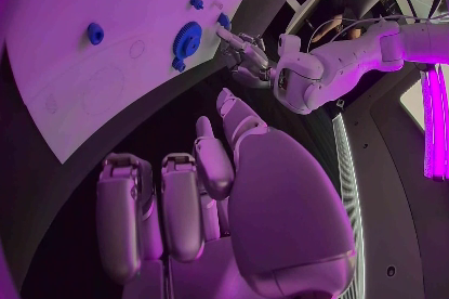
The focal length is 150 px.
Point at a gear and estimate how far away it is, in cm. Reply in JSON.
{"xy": [186, 38], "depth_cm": 20.5}
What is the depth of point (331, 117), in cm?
264.4
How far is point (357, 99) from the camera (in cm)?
240.1
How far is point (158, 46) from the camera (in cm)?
17.5
